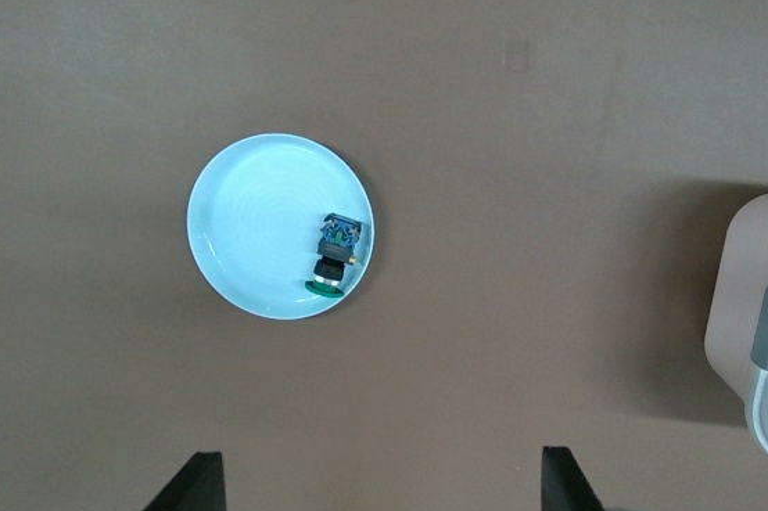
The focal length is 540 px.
> For a two-finger grasp, how wide is the light blue plate, in mm?
182 mm
> How far is it from the green cap at (336, 254) over to the light blue plate at (244, 230), in mm?
102 mm
> Depth to the green cap, please. I need it in mm.
511 mm
